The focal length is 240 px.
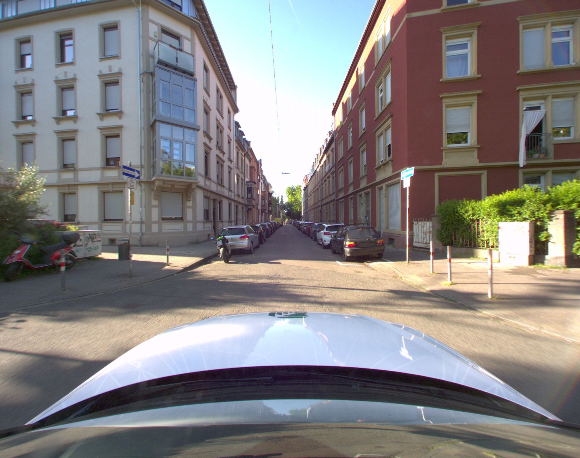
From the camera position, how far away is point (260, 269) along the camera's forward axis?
7.84 metres

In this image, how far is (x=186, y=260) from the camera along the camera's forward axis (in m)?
9.54

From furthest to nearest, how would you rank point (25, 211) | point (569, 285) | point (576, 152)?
1. point (576, 152)
2. point (25, 211)
3. point (569, 285)

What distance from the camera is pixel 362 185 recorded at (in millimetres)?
18678

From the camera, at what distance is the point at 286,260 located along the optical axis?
961cm

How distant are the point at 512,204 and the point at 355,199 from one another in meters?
13.0

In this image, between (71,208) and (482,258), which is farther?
(71,208)

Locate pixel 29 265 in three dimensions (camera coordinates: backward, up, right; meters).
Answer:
(-6.61, -1.02, -7.39)

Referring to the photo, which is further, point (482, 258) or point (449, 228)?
point (449, 228)

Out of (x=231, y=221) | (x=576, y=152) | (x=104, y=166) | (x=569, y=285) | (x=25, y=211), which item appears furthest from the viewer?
(x=231, y=221)

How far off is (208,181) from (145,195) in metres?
5.35

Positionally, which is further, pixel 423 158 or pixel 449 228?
pixel 423 158

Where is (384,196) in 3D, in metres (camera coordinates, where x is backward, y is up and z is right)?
(-14.51, 1.96, 5.71)

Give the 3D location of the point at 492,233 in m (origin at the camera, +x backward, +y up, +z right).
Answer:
(-8.49, -0.17, 7.06)

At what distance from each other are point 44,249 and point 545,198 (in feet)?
49.3

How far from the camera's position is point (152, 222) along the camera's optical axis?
46.2 ft

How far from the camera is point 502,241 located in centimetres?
794

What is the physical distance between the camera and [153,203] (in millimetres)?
14050

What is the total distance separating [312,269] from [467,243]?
253 inches

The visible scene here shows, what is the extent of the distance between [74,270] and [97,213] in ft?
28.7

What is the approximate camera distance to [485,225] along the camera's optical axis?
8761 millimetres

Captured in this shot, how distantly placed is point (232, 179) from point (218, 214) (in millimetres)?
6999

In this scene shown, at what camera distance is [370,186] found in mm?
16835
